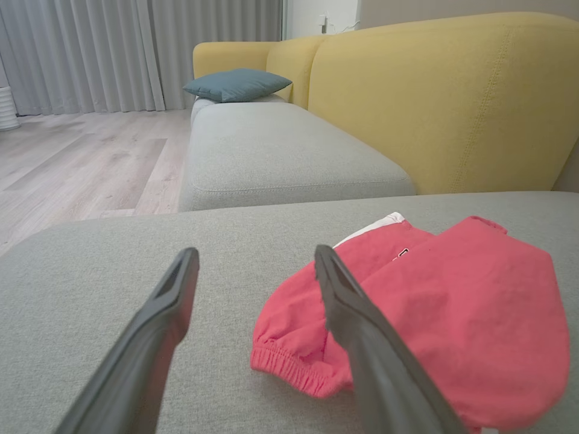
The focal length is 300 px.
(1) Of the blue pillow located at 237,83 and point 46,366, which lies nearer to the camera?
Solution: point 46,366
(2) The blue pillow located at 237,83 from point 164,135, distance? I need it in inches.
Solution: around 42.2 inches
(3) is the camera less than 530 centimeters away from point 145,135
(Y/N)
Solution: Y
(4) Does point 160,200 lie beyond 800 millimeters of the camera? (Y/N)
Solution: Y
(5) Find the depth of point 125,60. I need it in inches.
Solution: around 121.6 inches
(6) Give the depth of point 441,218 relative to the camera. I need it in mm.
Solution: around 447 millimeters
